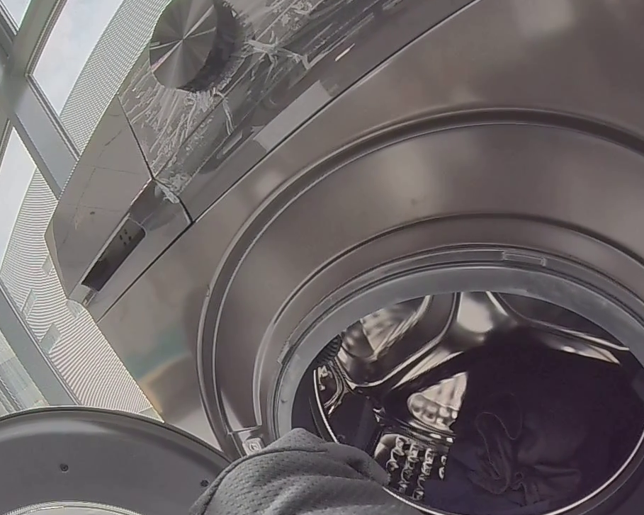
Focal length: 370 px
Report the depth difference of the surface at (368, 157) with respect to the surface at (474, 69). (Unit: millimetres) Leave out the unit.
35
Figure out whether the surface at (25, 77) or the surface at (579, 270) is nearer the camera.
surface at (579, 270)
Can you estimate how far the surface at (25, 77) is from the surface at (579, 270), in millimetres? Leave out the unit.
1990
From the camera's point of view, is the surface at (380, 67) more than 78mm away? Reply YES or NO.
YES
